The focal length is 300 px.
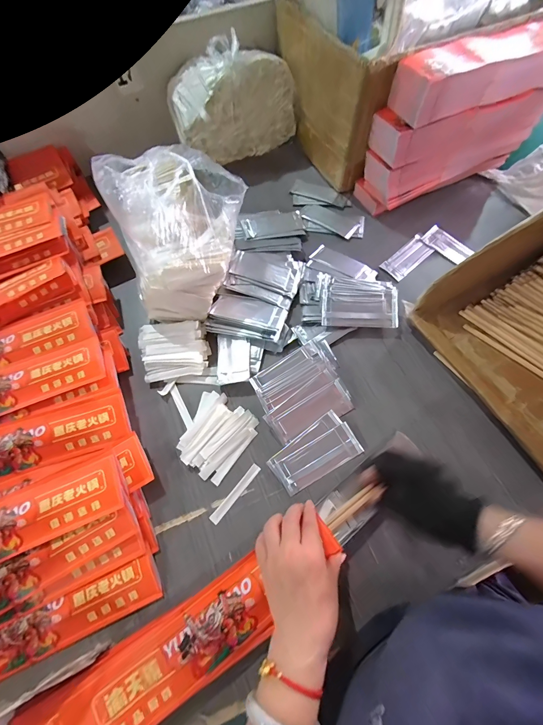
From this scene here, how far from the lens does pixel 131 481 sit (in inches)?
15.68

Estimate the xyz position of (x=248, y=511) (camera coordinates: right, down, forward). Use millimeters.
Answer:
(-31, 202, 406)

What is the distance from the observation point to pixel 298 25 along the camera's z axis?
1.718 feet

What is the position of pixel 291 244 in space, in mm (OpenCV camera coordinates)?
(38, -222, 561)

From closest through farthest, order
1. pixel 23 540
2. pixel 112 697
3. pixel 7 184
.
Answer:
pixel 112 697 → pixel 23 540 → pixel 7 184

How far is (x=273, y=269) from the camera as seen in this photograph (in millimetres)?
531

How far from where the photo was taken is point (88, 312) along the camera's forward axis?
469 millimetres

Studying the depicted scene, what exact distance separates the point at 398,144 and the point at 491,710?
649mm

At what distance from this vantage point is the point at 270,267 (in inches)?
20.92

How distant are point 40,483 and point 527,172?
1084mm

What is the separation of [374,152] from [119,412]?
62.7 cm

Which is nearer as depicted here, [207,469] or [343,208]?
[207,469]

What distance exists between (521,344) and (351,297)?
10.53 inches

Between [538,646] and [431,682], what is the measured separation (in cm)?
7.4

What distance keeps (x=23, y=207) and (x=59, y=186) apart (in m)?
0.12

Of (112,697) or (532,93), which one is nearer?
(112,697)

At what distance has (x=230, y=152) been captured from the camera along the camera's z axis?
0.67 meters

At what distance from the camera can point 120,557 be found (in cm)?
37.4

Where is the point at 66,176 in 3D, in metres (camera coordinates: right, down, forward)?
(-0.400, -0.363, 0.580)

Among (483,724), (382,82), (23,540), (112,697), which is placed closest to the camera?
(483,724)

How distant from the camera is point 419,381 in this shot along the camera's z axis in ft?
1.55

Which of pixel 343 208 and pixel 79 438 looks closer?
pixel 79 438

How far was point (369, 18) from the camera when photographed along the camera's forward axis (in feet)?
1.43
